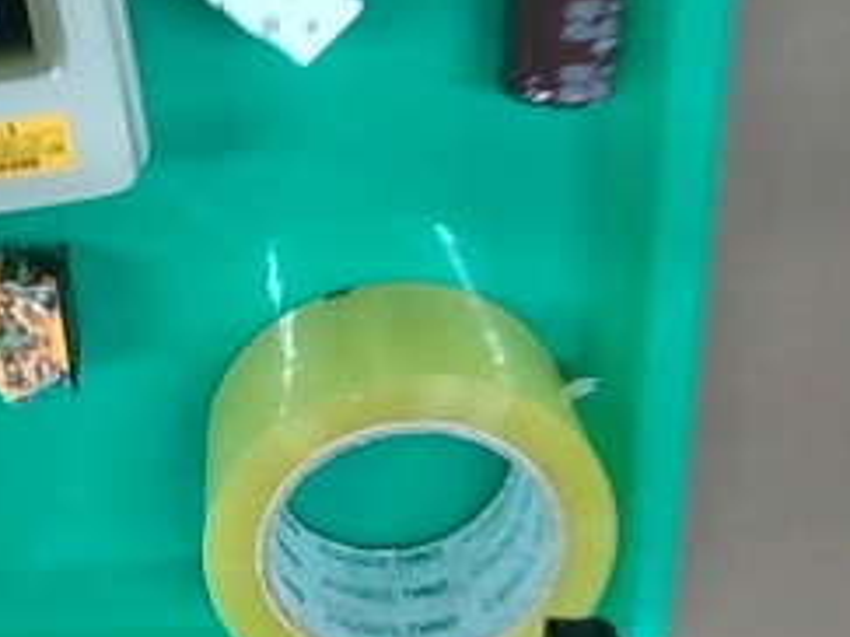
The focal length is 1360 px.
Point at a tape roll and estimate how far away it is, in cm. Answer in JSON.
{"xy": [414, 509], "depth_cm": 41.5}
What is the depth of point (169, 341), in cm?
39.0
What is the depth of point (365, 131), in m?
0.367
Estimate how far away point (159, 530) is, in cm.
41.4
